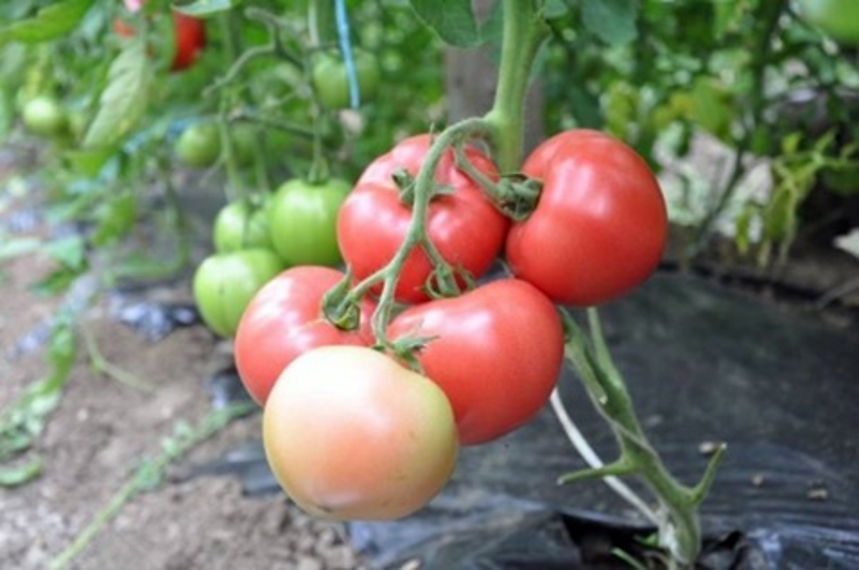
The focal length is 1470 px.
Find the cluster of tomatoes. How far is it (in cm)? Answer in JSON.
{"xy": [436, 343], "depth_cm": 62.0}
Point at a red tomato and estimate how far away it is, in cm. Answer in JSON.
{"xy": [357, 434], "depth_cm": 57.6}
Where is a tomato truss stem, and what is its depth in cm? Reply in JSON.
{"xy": [418, 226], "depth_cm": 61.8}
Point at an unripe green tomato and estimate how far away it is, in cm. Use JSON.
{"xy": [232, 285], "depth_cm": 90.0}
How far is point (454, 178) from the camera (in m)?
0.658
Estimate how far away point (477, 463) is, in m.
1.148
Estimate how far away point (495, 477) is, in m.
1.119
